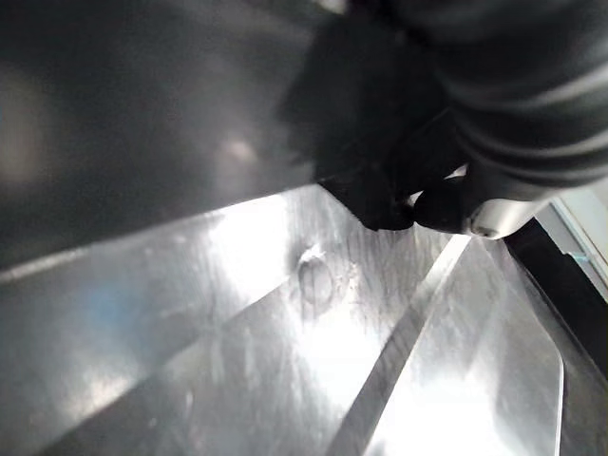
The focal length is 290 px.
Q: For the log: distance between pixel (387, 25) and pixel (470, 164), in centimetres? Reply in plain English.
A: Pixel (387, 25) and pixel (470, 164) sit about 4.0 centimetres from each other.
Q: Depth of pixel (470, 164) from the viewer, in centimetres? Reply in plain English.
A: Seen from the camera, pixel (470, 164) lies at a depth of 7.3 centimetres.
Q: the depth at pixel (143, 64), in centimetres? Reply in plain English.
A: Along the camera's viewing axis, pixel (143, 64) is 3.9 centimetres out.
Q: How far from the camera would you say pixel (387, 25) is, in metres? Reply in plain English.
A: In this image, the depth of pixel (387, 25) is roughly 0.050 metres.
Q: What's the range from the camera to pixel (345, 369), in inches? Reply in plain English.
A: Pixel (345, 369) has a depth from the camera of 3.1 inches.
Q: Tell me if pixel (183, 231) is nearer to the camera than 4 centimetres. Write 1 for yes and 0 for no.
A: 0
